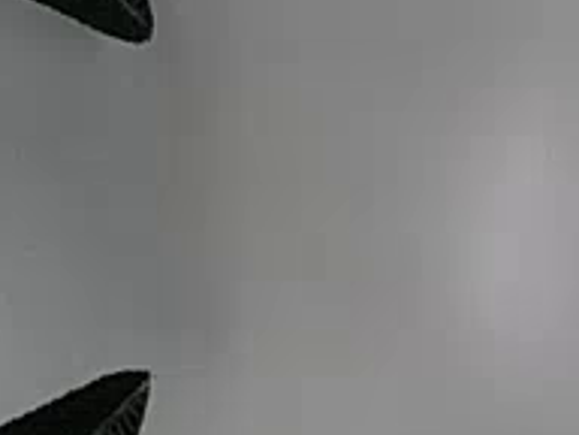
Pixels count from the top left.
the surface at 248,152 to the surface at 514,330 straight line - 171 millimetres.
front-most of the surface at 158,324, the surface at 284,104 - The surface at 284,104.
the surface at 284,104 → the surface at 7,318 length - 117 millimetres.
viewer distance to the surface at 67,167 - 215 millimetres.
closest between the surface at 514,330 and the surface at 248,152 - The surface at 248,152.
